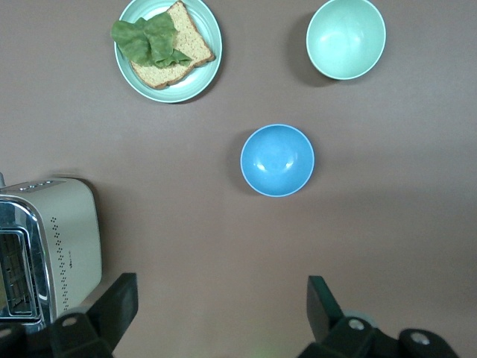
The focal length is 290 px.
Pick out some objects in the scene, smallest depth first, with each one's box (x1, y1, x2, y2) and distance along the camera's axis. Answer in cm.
1. silver toaster: [0, 178, 101, 332]; 45.7 cm
2. green lettuce leaf: [111, 12, 192, 68]; 51.8 cm
3. bread slice: [130, 0, 215, 90]; 52.6 cm
4. mint green bowl: [306, 0, 386, 80]; 53.5 cm
5. mint green plate: [115, 0, 222, 103]; 55.5 cm
6. blue bowl: [241, 124, 315, 197]; 57.9 cm

